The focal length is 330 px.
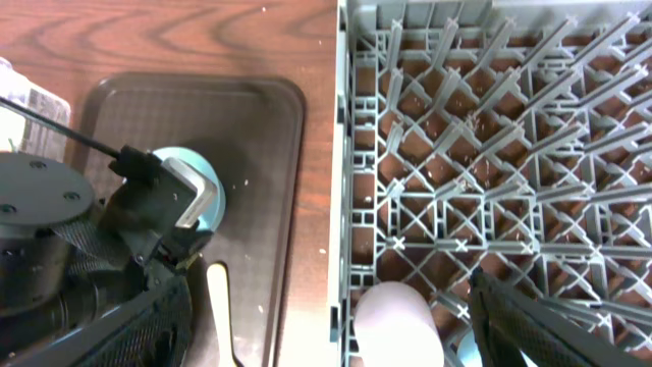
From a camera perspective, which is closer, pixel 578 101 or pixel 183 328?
pixel 183 328

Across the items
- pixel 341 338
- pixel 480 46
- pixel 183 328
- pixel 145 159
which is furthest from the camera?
pixel 480 46

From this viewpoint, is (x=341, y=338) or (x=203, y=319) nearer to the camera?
(x=341, y=338)

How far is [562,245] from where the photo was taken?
33.2cm

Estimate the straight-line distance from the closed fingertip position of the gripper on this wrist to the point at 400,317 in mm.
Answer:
177

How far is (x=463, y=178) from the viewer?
1.188 feet

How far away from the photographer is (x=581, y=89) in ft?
1.20

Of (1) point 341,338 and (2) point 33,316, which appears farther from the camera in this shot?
(1) point 341,338

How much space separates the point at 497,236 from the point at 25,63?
677 mm

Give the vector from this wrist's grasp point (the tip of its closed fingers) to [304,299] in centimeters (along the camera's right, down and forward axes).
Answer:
(-2.1, 9.8, 27.9)

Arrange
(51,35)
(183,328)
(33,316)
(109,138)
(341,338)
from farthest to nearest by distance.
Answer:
(51,35)
(109,138)
(341,338)
(33,316)
(183,328)

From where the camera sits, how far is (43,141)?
0.41 meters

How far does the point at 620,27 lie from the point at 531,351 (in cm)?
40.8

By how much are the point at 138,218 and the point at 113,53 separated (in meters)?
0.35

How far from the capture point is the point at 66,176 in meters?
0.18

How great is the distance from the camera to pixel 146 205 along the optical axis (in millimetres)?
240

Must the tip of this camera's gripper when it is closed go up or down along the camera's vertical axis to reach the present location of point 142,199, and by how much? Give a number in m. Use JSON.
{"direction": "up", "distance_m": 0.022}

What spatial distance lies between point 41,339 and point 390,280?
29.1 centimetres

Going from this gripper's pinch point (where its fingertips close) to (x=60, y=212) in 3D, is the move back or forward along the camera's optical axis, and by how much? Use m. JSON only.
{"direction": "forward", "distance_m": 0.065}

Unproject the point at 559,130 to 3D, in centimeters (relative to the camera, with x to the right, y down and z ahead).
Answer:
(24.4, -5.2, 33.7)

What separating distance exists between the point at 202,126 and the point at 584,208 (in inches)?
17.67

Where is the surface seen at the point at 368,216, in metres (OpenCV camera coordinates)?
(0.051, 0.039, 0.370)

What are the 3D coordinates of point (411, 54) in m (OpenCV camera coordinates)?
(0.106, -0.153, 0.397)

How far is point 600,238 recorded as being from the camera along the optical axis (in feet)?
1.09

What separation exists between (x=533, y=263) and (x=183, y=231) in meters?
0.34

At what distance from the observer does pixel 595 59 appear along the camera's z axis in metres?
0.37

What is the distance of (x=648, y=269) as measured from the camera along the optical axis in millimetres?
321
